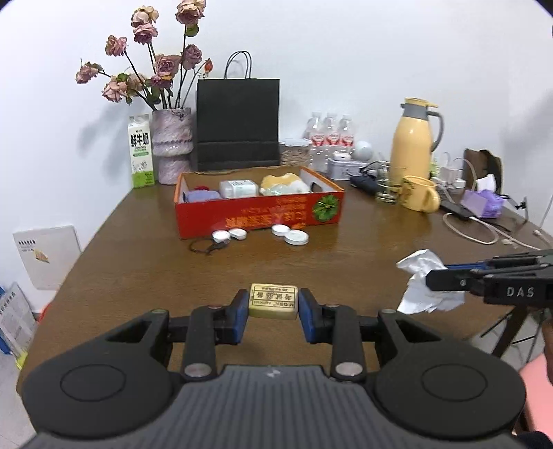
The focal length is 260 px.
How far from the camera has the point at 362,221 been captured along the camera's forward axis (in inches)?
21.80

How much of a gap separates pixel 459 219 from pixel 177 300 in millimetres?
712

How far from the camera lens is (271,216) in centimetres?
48.1

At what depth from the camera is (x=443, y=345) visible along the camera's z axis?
0.061 m

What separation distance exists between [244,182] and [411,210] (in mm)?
449

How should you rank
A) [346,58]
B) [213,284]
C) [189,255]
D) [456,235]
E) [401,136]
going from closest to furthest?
[213,284] → [189,255] → [456,235] → [401,136] → [346,58]

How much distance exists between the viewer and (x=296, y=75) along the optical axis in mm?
784

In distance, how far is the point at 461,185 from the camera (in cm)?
90.9

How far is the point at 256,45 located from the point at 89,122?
0.655 meters

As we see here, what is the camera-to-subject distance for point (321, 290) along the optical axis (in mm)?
341

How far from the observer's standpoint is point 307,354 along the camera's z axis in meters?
0.247

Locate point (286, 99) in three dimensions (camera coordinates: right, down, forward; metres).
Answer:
(0.039, -0.462, 0.819)

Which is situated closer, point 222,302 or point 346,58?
point 222,302

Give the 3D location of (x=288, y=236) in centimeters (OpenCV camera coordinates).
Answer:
(2.4, 0.9, 45.8)

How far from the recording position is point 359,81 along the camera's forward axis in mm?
828

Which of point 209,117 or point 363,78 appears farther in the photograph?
point 363,78

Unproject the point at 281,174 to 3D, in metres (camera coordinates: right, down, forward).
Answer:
(0.018, -0.152, 0.684)

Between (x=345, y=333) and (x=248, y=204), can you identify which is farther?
(x=248, y=204)

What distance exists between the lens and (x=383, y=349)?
8.0 cm

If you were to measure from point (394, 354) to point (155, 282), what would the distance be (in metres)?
0.349

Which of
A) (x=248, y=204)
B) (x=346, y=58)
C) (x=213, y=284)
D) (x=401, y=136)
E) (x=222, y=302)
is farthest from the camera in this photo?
(x=346, y=58)

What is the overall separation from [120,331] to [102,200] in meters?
0.981

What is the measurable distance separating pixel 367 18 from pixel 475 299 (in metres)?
1.024
